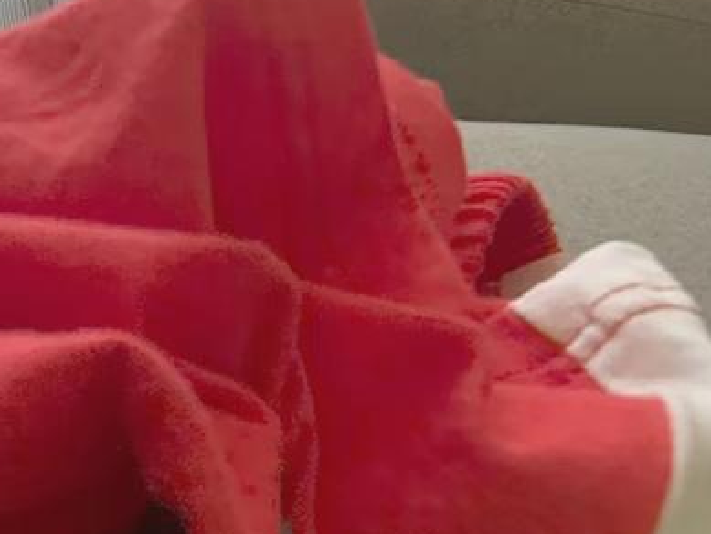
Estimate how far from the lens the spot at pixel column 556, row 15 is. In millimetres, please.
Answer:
about 469 millimetres
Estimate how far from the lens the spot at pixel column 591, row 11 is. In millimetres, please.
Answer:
about 475 millimetres
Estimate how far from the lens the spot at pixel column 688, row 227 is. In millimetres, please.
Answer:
about 298 millimetres
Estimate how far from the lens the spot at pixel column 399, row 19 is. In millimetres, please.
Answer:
about 440 millimetres
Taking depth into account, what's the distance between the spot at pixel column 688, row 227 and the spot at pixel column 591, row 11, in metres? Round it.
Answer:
about 0.21 metres
